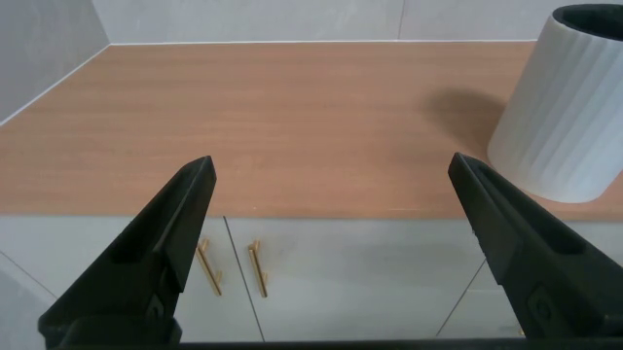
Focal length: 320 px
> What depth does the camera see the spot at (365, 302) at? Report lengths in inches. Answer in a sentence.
From the lens, the spot at (365, 302) is about 25.5 inches away.
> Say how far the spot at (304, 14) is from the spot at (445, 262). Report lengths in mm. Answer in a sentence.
A string stretched from the spot at (304, 14) to the spot at (445, 262) would measure 682 millimetres.
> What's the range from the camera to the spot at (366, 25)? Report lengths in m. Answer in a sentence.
Relative to the camera, the spot at (366, 25) sits at a depth of 0.830 metres.
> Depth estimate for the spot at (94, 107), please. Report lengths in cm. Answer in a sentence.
In this image, the depth of the spot at (94, 107) is roughly 61.4 centimetres.
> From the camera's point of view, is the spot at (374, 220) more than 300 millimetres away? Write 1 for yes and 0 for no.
1
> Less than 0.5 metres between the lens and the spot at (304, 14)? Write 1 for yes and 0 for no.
0
